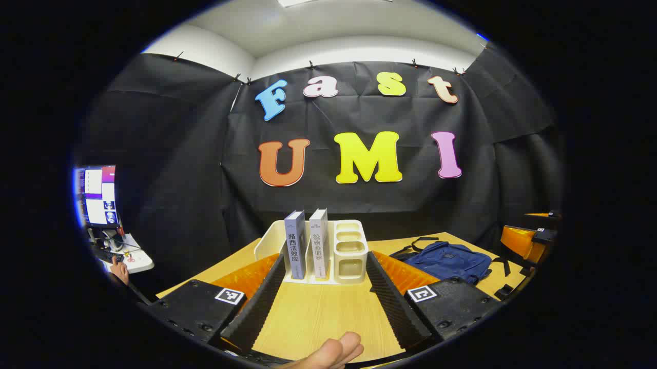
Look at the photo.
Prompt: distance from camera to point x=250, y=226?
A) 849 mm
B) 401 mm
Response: A) 849 mm

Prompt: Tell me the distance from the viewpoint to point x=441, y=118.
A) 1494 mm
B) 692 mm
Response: B) 692 mm

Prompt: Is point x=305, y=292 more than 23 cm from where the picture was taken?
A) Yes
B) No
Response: A) Yes

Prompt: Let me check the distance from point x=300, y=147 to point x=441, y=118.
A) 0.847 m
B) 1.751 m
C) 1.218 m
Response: A) 0.847 m

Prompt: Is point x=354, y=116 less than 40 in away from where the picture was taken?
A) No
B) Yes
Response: B) Yes

